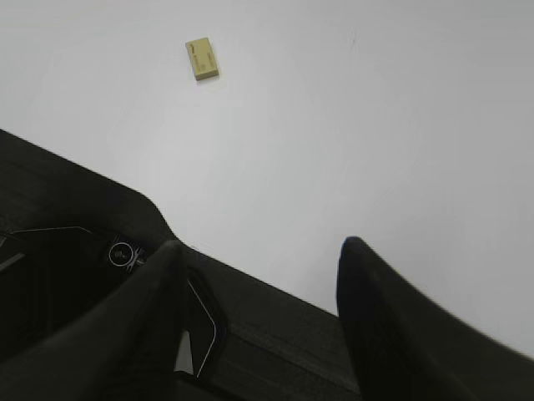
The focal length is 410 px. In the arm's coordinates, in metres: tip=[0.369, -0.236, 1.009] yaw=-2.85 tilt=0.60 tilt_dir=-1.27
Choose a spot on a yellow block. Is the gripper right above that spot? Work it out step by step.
Yellow block: pixel (201, 58)
Where the gripper would land: (261, 261)
Error right in the picture ≈ -0.052 m
Error up in the picture ≈ 0.175 m
Picture right, in the arm's axes = (cos(yaw), sin(yaw)) = (cos(-2.85), sin(-2.85)) = (-0.958, -0.287)
Picture up, in the arm's axes = (-sin(yaw), cos(yaw)) = (0.287, -0.958)
Move = error right * picture right + error up * picture up = -0.052 * (-0.958, -0.287) + 0.175 * (0.287, -0.958) = (0.100, -0.153) m
New position = tip + move = (0.369, -0.236) + (0.100, -0.153) = (0.469, -0.389) m
Length of the move = sqrt(0.100^2 + (-0.153)^2) = 0.183 m
Lined up (within 0.02 m)? 0.183 >= 0.02, so no
